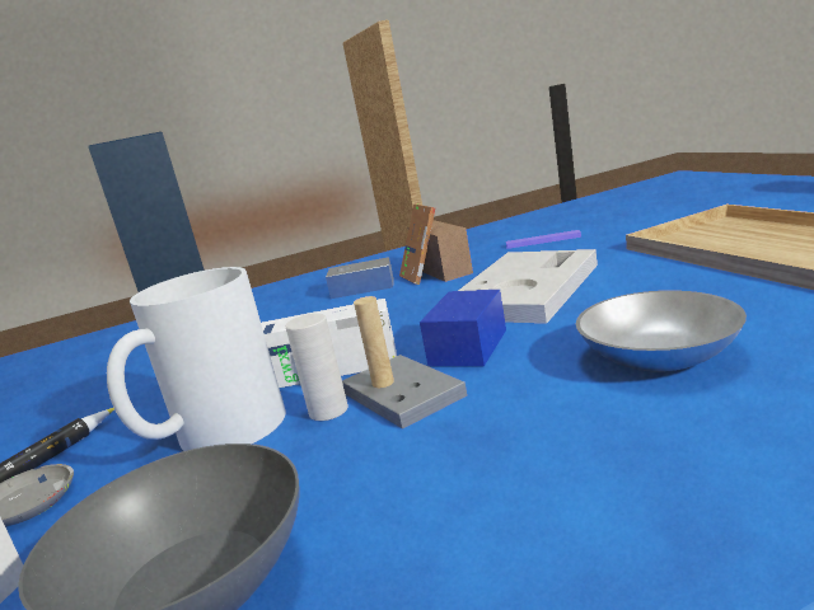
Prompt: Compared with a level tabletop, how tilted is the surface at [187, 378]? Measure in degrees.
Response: about 90 deg

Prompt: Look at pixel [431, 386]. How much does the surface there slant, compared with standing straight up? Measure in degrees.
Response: about 90 deg

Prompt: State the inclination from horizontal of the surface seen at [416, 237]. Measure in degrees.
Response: about 66 deg

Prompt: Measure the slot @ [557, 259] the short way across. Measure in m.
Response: about 0.02m

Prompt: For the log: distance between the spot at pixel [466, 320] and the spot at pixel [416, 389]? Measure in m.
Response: about 0.07m

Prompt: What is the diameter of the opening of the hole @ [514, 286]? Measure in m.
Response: about 0.04m

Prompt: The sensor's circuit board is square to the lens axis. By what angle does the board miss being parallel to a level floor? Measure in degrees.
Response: about 72 deg

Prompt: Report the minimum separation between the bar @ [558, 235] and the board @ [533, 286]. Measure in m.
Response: about 0.08m

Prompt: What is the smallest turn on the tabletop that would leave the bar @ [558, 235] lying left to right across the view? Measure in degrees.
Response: about 6 deg

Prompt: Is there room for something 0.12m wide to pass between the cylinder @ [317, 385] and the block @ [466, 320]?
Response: no

